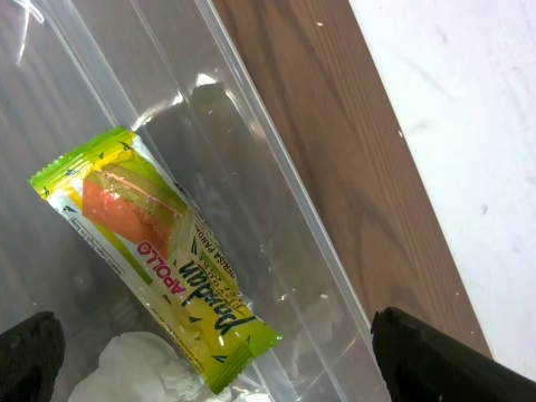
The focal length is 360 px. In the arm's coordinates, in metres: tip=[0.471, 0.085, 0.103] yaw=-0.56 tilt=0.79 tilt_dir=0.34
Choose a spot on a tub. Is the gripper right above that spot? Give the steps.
Tub: pixel (302, 236)
Going straight down, the gripper lands at: (103, 290)
Gap right in the image ≈ 0.144 m
Gap up in the image ≈ 0.032 m
Image right, in the arm's axes = (cos(yaw), sin(yaw)) = (cos(-0.56), sin(-0.56)) = (0.847, -0.531)
Image up, in the arm's axes = (-sin(yaw), cos(yaw)) = (0.531, 0.847)
Move = gap right × image right + gap up × image up = 0.144 × (0.847, -0.531) + 0.032 × (0.531, 0.847) = (0.139, -0.049) m
Goal = tip + move = (0.471, 0.085) + (0.139, -0.049) = (0.610, 0.036) m
Distance to move = √(0.139² + (-0.049)²) = 0.147 m
Lined up (within 0.02 m)? 0.147 ≥ 0.02, so no
